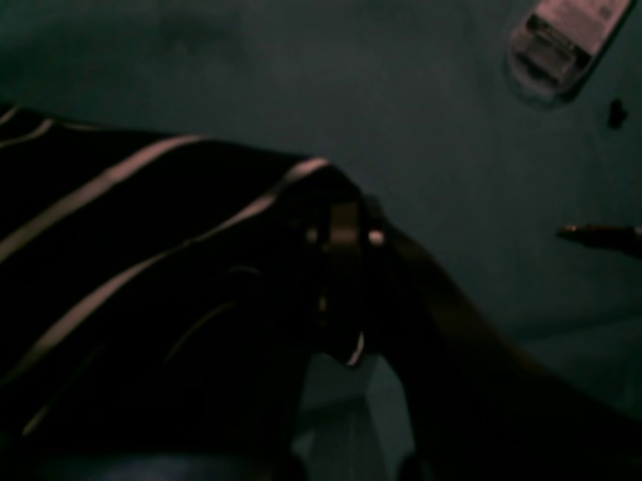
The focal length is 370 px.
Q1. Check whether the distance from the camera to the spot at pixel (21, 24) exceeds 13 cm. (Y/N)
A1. Y

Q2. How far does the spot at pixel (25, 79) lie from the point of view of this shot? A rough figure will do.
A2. 20 cm

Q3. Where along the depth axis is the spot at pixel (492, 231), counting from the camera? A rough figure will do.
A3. 20 cm

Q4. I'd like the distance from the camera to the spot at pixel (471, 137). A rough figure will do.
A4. 21 cm

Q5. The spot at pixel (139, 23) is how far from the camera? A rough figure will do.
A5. 21 cm

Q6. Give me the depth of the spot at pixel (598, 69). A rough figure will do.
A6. 22 cm

